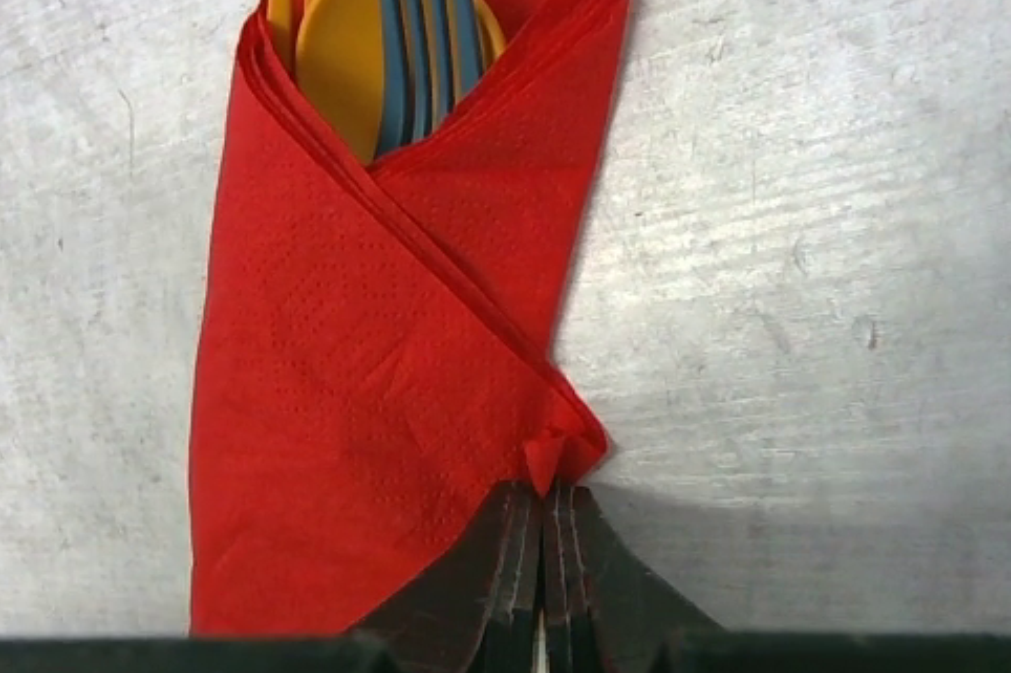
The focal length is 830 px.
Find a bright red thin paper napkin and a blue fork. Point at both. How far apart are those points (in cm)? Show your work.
Bright red thin paper napkin: pixel (378, 384), depth ≈ 15.2 cm
Blue fork: pixel (420, 84), depth ≈ 13.9 cm
Difference in the image plane ≈ 5.2 cm
Depth difference = 15.2 − 13.9 = 1.3 cm
Straight-line distance = √(difference in the image plane² + depth difference²) = √(5.2² + 1.3²) = 5.4 cm
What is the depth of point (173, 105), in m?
0.19
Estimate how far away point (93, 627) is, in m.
0.22
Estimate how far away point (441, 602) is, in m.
0.09
